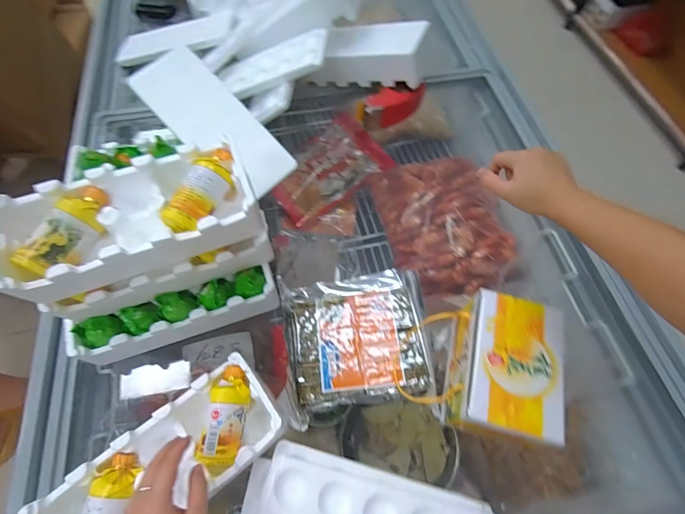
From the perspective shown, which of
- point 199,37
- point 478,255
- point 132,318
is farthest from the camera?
point 199,37

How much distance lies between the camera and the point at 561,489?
670mm

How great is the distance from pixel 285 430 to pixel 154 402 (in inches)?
10.66

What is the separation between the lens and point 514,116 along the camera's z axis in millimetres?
811

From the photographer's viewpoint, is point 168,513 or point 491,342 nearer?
point 168,513

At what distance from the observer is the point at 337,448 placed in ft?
2.092

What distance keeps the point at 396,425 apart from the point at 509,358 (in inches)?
12.06

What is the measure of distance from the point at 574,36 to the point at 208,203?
272.6 centimetres

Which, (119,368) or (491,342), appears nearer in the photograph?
(491,342)

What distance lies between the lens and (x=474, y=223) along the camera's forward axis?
80.4 centimetres

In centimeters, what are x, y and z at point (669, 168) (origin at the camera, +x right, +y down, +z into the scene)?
(170.2, -46.0, 189.9)

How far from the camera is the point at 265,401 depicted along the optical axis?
1.535 feet

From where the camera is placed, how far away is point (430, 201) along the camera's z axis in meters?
0.846

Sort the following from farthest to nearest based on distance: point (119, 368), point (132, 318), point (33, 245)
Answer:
point (119, 368), point (132, 318), point (33, 245)

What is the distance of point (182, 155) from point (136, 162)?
55 mm

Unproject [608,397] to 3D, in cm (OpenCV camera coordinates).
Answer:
(46.4, 24.4, 63.6)

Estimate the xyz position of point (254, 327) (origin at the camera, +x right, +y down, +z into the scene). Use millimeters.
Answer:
(-175, 139, 724)

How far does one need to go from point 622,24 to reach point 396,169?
2207 mm

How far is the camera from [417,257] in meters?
0.797

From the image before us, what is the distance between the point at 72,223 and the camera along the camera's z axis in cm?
42.0

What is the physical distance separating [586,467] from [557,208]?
24.41 inches

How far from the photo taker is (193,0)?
36.07 inches

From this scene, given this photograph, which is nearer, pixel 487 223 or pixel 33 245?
pixel 33 245
